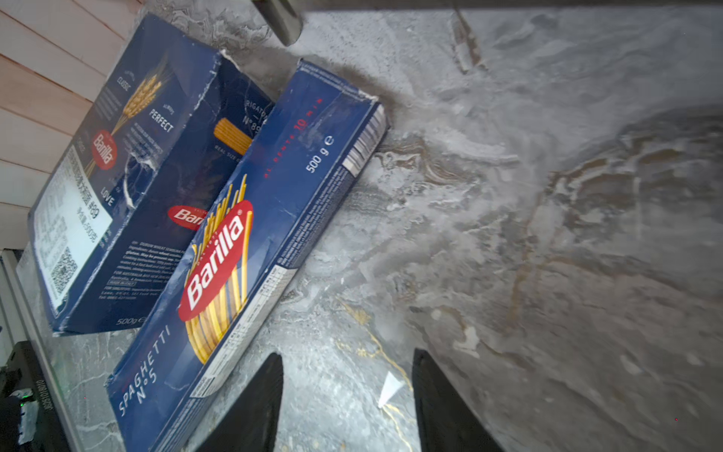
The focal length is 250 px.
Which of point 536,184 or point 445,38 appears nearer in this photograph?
point 536,184

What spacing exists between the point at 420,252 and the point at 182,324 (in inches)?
6.11

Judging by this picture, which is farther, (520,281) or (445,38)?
(445,38)

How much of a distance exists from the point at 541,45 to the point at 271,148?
16.6 cm

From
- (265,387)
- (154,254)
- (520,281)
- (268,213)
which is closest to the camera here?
(265,387)

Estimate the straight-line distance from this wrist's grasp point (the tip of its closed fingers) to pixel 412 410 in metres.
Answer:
0.067

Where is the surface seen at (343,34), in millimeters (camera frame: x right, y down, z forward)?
(-2, -143, 206)

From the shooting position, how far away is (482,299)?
0.131 metres

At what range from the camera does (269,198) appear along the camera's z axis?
0.152 m

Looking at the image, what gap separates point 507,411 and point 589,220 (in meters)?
0.092

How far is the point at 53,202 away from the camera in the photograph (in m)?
0.198

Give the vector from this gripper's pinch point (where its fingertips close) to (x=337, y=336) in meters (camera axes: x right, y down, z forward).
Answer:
(-0.007, 0.015, 0.063)

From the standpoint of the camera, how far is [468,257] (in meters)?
0.137

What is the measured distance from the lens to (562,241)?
0.121 m

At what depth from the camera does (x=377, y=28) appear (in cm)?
19.3

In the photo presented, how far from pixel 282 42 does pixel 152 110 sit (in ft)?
0.415

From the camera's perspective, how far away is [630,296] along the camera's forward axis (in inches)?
4.27

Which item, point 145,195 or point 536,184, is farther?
point 145,195

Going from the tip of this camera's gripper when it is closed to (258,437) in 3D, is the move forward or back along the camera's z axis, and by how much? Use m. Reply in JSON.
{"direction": "back", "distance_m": 0.023}

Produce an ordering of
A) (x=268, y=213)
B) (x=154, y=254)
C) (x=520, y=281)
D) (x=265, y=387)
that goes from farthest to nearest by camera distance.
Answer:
1. (x=154, y=254)
2. (x=268, y=213)
3. (x=520, y=281)
4. (x=265, y=387)

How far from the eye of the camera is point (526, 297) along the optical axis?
0.123m

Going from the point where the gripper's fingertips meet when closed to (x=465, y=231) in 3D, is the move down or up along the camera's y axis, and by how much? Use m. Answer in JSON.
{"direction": "up", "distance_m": 0.046}

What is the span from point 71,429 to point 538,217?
0.438 meters

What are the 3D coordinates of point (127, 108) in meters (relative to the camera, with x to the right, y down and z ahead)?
(-0.158, -0.077, 0.182)

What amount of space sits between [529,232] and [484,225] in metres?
0.020

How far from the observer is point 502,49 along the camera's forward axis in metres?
0.151

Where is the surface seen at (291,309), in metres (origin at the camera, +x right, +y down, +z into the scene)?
(-0.039, 0.056, 0.176)
